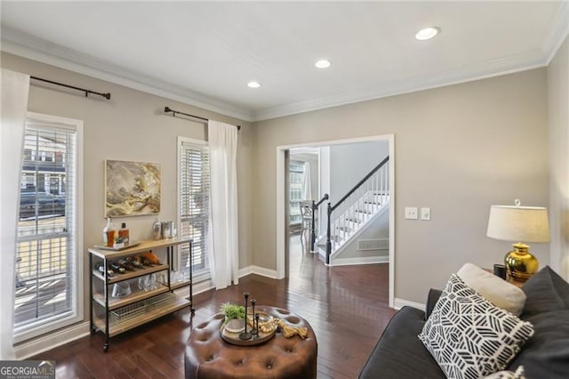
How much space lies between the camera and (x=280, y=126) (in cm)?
443

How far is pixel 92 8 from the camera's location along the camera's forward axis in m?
1.93

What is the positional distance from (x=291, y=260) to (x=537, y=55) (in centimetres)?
485

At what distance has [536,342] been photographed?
112 cm

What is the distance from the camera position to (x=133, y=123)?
3.12 meters

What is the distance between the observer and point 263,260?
15.3ft

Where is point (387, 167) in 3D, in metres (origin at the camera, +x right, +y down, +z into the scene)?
(2.31, -0.49, 5.94)

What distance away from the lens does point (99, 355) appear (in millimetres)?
2393

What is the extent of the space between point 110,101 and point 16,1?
112 cm

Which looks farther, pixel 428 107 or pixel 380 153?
pixel 380 153

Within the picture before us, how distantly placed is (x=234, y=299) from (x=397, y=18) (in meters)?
3.60

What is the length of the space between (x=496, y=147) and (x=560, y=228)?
3.13ft

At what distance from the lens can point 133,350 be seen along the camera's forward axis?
97.7 inches

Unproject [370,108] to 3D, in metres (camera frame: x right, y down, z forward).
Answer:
(1.15, -1.09, 3.54)

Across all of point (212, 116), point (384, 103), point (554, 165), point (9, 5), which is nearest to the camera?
point (9, 5)

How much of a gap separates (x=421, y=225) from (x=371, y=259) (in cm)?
248

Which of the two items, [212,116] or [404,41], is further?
[212,116]

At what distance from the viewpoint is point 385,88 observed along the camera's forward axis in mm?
3381

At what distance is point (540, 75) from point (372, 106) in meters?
1.62

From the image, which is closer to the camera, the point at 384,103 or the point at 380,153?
the point at 384,103

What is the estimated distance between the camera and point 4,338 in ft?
7.03

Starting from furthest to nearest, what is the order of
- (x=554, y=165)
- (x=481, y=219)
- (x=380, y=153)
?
1. (x=380, y=153)
2. (x=481, y=219)
3. (x=554, y=165)

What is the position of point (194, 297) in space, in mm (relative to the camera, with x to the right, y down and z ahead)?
(-1254, 1501, 3670)
